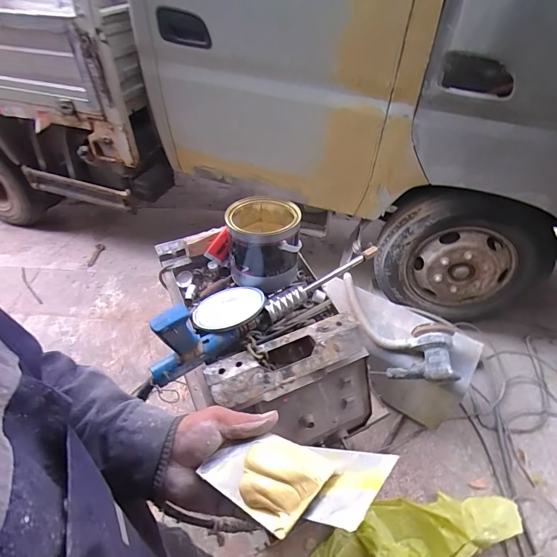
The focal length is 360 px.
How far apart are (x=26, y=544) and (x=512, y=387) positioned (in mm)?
1824

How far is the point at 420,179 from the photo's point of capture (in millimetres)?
1341

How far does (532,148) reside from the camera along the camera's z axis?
1.143 metres

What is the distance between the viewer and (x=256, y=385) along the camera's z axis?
654mm

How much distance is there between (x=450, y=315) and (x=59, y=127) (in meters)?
2.240

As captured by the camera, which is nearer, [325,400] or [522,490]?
[325,400]

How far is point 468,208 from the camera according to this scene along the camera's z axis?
1.424 metres

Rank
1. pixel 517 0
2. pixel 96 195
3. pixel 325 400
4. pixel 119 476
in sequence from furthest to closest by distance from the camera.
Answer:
pixel 96 195, pixel 517 0, pixel 325 400, pixel 119 476

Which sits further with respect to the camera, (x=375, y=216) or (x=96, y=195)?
(x=96, y=195)

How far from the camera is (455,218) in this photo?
4.769ft

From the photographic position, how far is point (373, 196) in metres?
1.473

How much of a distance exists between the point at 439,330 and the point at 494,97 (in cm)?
75.3

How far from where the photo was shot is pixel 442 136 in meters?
1.229

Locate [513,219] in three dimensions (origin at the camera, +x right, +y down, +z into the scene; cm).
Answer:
(94.3, -23.8, 143.3)

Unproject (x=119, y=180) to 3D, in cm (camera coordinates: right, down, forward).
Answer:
(-89.2, -54.9, 200.1)

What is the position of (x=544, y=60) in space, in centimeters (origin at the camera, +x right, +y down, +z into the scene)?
(75.5, -61.7, 101.2)

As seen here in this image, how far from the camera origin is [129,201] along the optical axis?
1980mm

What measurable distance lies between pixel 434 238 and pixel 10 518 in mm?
1582

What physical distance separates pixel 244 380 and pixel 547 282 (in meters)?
1.991

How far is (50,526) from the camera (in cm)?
20.3

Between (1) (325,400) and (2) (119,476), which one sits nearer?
(2) (119,476)

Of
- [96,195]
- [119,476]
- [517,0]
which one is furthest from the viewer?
[96,195]

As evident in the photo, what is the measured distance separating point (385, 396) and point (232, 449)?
1130 millimetres
